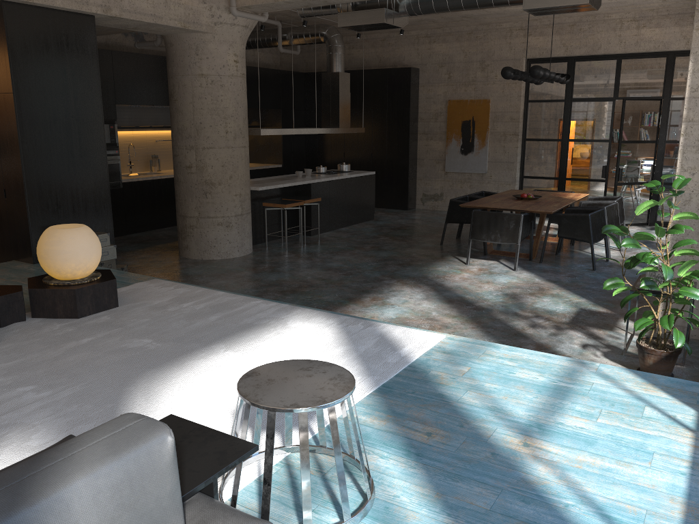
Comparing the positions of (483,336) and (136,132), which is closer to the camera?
(483,336)

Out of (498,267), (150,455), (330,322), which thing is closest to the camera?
(150,455)

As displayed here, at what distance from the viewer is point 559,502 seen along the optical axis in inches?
92.8

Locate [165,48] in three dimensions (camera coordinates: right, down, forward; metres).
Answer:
(-2.52, -2.92, 8.29)

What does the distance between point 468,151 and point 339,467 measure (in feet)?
37.0

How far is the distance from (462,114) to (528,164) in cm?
170

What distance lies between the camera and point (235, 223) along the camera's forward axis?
8599mm

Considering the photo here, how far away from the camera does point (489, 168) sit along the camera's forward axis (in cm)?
1258

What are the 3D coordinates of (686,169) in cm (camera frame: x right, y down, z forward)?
(290, -80, 522)

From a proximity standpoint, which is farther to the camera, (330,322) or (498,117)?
(498,117)

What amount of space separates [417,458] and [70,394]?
191cm

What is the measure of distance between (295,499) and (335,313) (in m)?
2.37

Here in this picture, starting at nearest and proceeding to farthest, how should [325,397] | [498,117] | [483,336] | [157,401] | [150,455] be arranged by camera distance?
[150,455], [325,397], [157,401], [483,336], [498,117]

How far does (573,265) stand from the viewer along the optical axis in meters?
8.21

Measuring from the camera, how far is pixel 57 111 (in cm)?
632

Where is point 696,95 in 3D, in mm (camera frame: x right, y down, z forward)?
(2910, -1399, 5076)

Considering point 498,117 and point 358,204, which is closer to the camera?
point 358,204

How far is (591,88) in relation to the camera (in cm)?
1150

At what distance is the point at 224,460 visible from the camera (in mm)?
1934

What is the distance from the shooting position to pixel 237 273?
7.75 meters

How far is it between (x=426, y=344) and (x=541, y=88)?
31.1 ft

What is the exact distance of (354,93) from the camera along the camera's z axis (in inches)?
530

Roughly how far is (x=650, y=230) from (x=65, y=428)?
414 inches
